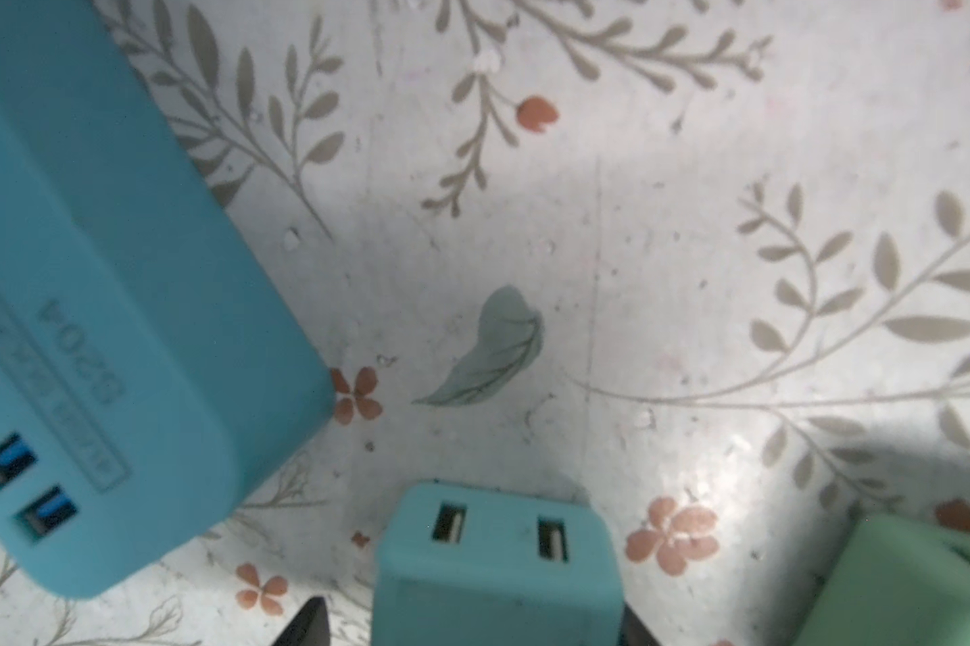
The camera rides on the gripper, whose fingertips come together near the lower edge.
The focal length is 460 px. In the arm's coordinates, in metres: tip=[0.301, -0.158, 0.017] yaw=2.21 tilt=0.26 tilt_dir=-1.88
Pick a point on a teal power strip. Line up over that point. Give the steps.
Teal power strip: pixel (48, 302)
Spot straight below the gripper: (457, 626)
Offset right in the image: about -0.051 m
Offset up in the image: about 0.065 m
Image right, in the arm's axes = (cos(yaw), sin(yaw)) = (cos(2.21), sin(2.21)) = (-0.597, 0.803)
Image up, in the arm's axes = (-sin(yaw), cos(yaw)) = (-0.803, -0.597)
Move = offset right * image right + offset up * image up = -0.051 * (-0.597, 0.803) + 0.065 * (-0.803, -0.597) = (-0.022, -0.080) m
Target = tip + move = (0.301, -0.158) + (-0.022, -0.080) = (0.279, -0.238) m
Distance to move = sqrt((-0.022)^2 + (-0.080)^2) = 0.083 m
Lined up to begin with (within 0.02 m)? 0.083 >= 0.02, so no
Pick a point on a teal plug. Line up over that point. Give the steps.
Teal plug: pixel (498, 589)
Spot straight below the gripper: (457, 626)
Offset right in the image: about 0.009 m
Offset up in the image: about 0.027 m
Image right, in the arm's axes = (cos(yaw), sin(yaw)) = (cos(2.21), sin(2.21)) = (-0.597, 0.803)
Image up, in the arm's axes = (-sin(yaw), cos(yaw)) = (-0.803, -0.597)
Move = offset right * image right + offset up * image up = 0.009 * (-0.597, 0.803) + 0.027 * (-0.803, -0.597) = (-0.027, -0.009) m
Target = tip + move = (0.301, -0.158) + (-0.027, -0.009) = (0.274, -0.167) m
Distance to move = sqrt((-0.027)^2 + (-0.009)^2) = 0.028 m
Lined up to begin with (within 0.02 m)? 0.028 >= 0.02, so no
